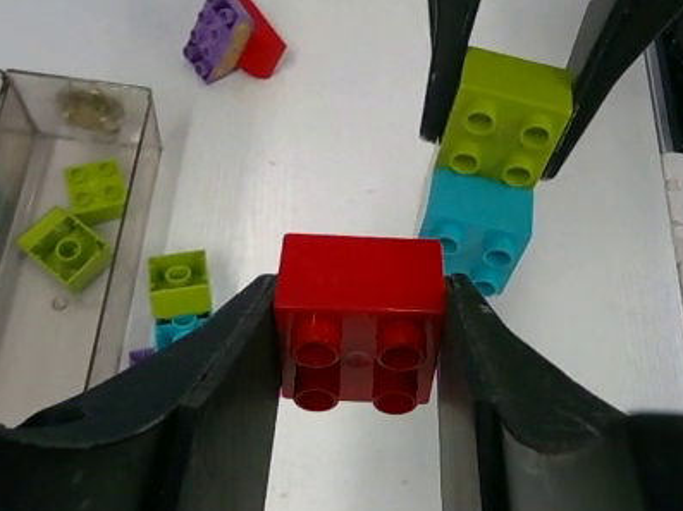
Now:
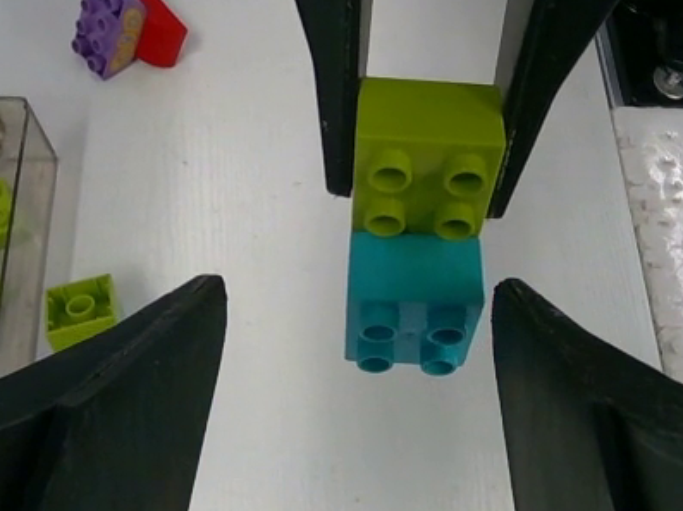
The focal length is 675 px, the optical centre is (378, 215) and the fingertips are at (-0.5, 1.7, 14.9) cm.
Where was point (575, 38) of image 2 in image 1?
[639, 39]
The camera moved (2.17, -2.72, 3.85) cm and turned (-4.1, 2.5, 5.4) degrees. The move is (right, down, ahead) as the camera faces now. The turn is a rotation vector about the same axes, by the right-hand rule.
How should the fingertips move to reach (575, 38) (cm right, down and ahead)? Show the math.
In image 1: (639, 39)
Lens distortion: small
Without the rotation = (639, 39) rotated by (4.1, -2.5, -5.4) degrees = (591, -33)
Shift in y = -33 - 38 = -71 px
Pixels from centre = -33 - 215 = -248 px
Depth = (focal length · move down - pixels from centre · move ahead) / shift = (675 · (-2.72) - (-248) · 3.85) / (-71) = (-1836 - (-954.8)) / (-71) = -881.2 / (-71) = 12.4 cm
Right of the camera = (x - centre x) · depth / focal length = (575 - 378) · 12.4 / 675 = 3.6 cm
Down from the camera = (y - centre y) · depth / focal length = (38 - 215) · 12.4 / 675 = -3.3 cm
Offset = (right, down, depth) - fingertips = (3.6, -3.3, 12.4) - (-0.5, 1.7, 14.9) = (4.1, -5.0, -2.5) cm
Between the fingers? no
